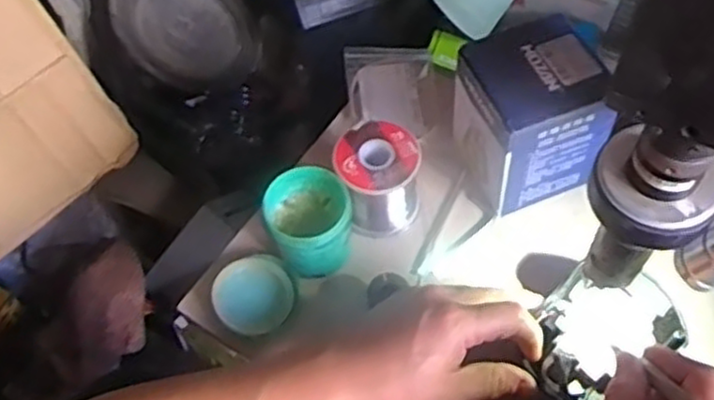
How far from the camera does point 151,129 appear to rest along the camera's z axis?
3.348 feet

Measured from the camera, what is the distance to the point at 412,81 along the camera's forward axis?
0.638m

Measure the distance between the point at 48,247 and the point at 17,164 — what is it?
0.249m

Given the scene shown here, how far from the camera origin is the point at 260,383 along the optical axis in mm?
446

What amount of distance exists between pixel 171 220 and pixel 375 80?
0.483 metres

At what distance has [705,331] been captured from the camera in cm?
50.0

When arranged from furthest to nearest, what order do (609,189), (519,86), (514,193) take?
(514,193), (519,86), (609,189)

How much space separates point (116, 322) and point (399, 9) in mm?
531

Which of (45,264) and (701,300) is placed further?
(45,264)

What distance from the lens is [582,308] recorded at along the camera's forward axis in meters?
0.498

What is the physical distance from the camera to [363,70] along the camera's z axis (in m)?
0.649

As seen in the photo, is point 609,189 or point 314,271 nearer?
point 609,189

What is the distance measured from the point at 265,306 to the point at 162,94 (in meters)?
0.530

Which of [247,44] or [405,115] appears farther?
[247,44]

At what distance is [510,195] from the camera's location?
54.8 centimetres

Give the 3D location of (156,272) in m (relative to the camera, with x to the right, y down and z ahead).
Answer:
(-0.243, 0.087, 0.881)

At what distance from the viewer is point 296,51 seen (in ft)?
3.588

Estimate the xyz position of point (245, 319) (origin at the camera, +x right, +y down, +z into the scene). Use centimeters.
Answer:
(-8.1, 8.7, 52.9)

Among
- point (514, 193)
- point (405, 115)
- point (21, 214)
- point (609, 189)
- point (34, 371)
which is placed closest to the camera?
point (609, 189)

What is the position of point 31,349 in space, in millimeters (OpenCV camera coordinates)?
(-365, 168, 817)

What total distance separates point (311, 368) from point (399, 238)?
156mm

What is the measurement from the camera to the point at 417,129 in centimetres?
61.7

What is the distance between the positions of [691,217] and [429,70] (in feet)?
1.157
